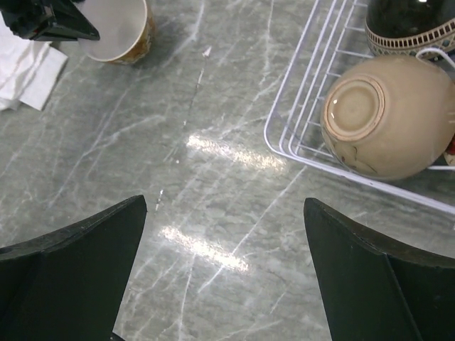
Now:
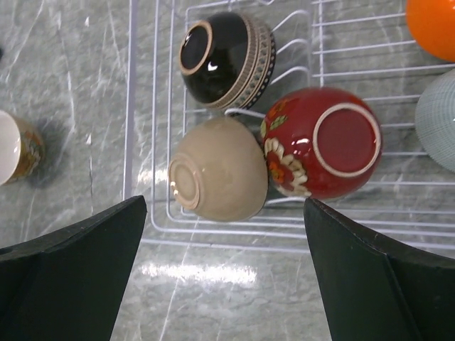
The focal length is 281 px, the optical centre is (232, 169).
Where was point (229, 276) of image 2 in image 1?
hidden
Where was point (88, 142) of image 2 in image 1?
[206, 54]
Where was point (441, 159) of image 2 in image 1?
out of view
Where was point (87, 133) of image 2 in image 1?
[208, 45]
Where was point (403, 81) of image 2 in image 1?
out of view
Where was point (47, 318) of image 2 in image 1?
on the gripper
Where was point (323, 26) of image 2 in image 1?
out of view
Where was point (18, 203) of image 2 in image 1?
[107, 93]
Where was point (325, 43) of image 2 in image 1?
out of view
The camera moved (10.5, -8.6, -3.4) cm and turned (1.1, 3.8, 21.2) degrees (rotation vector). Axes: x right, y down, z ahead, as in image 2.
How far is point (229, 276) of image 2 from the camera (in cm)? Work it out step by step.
Match in image 1: hidden, so can't triangulate
Depth by eye ≈ 35.7 cm
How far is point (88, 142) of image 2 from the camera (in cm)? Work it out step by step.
Match in image 1: (206, 54)
Lens distortion: small
Without the rotation = (206, 54) rotated by (-1.1, -3.8, -21.2) degrees = (148, 79)
Parallax in y = 79 - 142 = -63 px
Pixels from centre = 79 - 169 = -90 px
Depth = (focal length · move down - pixels from centre · move ahead) / parallax = (281 · (-8.6) - (-90) · (-3.4)) / (-63) = (-2416.6 - 306) / (-63) = -2722.6 / (-63) = 43.2 cm
